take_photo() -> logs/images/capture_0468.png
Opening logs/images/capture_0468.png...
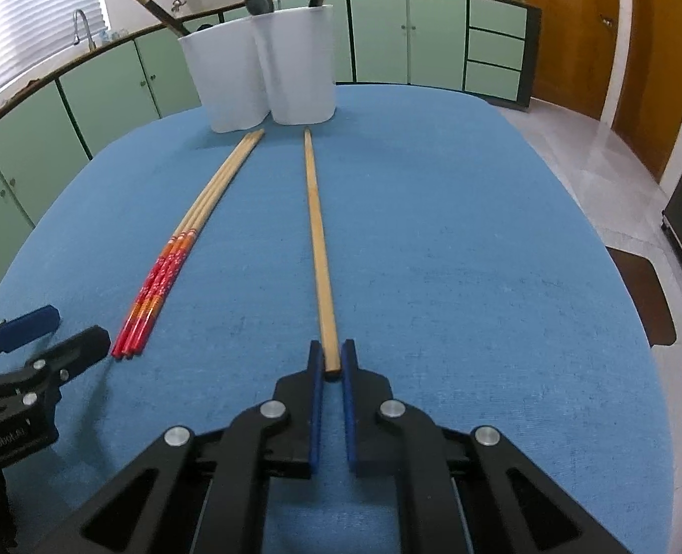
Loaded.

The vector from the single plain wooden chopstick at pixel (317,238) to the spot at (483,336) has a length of 10 cm.
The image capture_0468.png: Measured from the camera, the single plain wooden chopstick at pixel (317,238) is 17 cm away.
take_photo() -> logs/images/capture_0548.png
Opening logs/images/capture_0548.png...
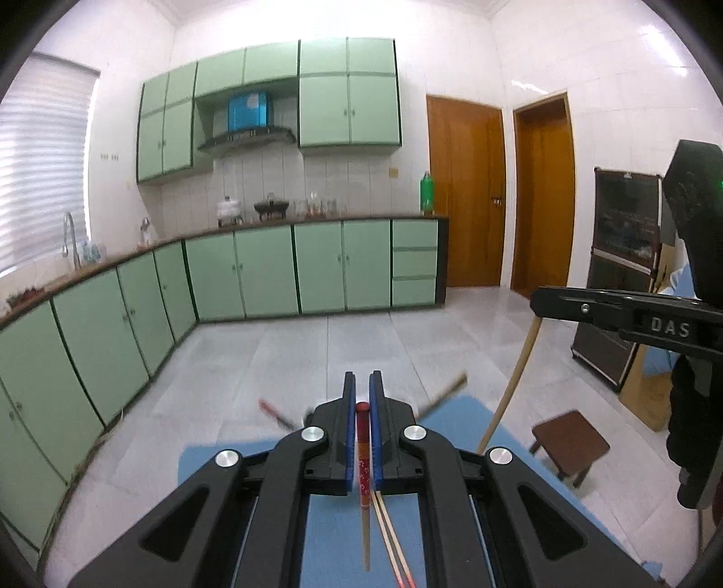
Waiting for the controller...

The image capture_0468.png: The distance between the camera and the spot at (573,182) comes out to 105 cm.
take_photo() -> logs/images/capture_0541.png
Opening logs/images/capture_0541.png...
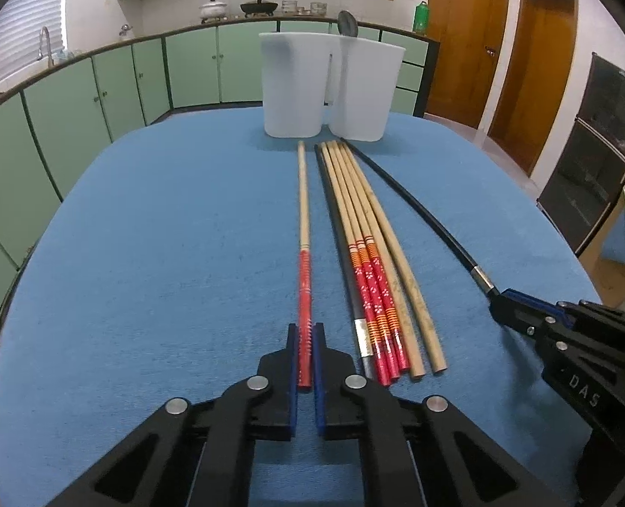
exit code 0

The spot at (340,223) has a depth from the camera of 18 cm.
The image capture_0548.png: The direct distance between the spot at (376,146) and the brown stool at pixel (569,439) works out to 216 cm.
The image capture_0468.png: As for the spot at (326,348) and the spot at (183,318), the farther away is the spot at (183,318).
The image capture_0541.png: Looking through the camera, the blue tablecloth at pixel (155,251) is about 15 cm away.
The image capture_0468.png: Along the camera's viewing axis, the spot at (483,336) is 13 cm out.
